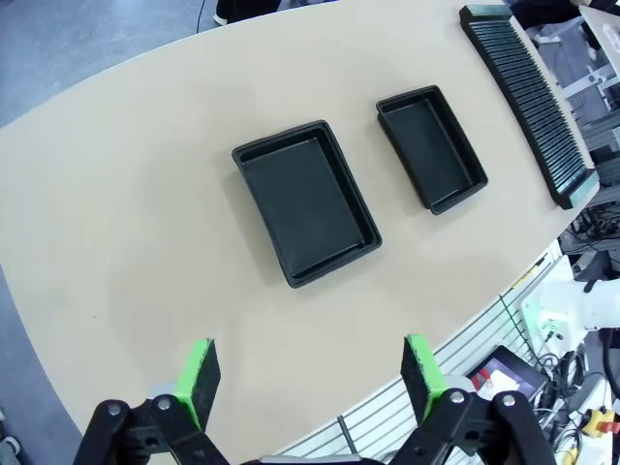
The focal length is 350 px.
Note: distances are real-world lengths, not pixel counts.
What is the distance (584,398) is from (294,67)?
1204 mm

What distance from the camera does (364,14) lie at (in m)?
0.541

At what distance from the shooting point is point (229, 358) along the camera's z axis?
1.370ft

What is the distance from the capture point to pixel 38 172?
37.1cm

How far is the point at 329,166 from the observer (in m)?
0.481

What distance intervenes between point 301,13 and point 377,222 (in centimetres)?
37.5

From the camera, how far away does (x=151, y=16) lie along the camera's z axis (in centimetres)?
130.2

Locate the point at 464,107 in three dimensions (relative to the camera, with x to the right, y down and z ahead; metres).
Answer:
(0.283, -0.239, 0.571)

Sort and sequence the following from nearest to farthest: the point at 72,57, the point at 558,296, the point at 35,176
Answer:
the point at 35,176 → the point at 558,296 → the point at 72,57

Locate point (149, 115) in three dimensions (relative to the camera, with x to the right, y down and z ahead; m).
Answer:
(-0.221, -0.165, 0.424)

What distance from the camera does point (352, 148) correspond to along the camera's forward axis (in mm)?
497

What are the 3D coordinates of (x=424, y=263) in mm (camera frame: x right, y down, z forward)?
(172, 42, 507)

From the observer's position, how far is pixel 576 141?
2.189 feet

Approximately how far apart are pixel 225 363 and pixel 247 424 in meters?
0.091

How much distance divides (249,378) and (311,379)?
0.273 feet

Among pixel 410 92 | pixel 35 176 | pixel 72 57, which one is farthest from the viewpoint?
pixel 72 57

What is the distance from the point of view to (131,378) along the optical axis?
1.243 feet

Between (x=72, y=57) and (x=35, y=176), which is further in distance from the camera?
(x=72, y=57)

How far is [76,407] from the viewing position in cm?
34.9

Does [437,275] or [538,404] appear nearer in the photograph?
[437,275]

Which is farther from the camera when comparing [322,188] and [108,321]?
[322,188]

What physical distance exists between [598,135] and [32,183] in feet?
6.532

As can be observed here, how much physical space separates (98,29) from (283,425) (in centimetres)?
176.3
